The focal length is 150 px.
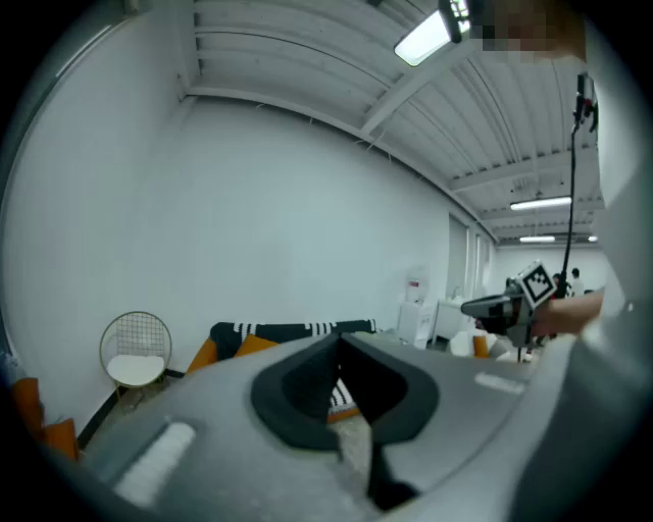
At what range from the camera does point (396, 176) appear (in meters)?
1.963

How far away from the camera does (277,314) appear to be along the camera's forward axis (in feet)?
4.533

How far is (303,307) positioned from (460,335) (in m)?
2.378

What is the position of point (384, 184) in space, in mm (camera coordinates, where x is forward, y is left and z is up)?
(1870, -702, 1005)

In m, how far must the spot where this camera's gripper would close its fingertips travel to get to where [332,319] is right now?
1.621

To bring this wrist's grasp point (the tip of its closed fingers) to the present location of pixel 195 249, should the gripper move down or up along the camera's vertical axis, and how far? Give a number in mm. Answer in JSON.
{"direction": "up", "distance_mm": 141}

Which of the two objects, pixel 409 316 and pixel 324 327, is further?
pixel 409 316

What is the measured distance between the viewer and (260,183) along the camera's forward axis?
128.5cm

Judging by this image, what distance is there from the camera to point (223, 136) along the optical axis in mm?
1093

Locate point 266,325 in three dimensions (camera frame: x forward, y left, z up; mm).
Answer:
(1313, 603, -623)

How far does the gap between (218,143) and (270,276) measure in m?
1.427

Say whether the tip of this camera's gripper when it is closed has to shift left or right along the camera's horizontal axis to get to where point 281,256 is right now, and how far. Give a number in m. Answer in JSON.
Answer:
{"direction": "left", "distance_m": 0.475}

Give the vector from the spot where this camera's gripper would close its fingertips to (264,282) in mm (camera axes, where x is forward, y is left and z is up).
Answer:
(1225, 617, -163)

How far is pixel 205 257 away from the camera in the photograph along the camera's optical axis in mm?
1117

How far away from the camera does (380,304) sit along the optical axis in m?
1.877

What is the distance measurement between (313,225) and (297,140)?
97.9 centimetres

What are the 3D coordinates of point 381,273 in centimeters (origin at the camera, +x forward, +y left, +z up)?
(186.6, -62.2, -18.1)

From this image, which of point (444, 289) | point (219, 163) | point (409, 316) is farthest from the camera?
point (444, 289)

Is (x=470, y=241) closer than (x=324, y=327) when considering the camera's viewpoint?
No

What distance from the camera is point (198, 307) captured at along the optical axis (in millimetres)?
1084

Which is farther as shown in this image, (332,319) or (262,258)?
(332,319)

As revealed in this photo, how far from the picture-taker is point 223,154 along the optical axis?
1119 mm

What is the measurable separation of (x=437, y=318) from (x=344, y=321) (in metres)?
2.041

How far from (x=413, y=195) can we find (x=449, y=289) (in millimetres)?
2155

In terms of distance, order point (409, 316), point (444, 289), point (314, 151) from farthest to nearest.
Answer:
1. point (444, 289)
2. point (409, 316)
3. point (314, 151)

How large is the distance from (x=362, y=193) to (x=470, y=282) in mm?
4088

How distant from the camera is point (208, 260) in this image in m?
1.129
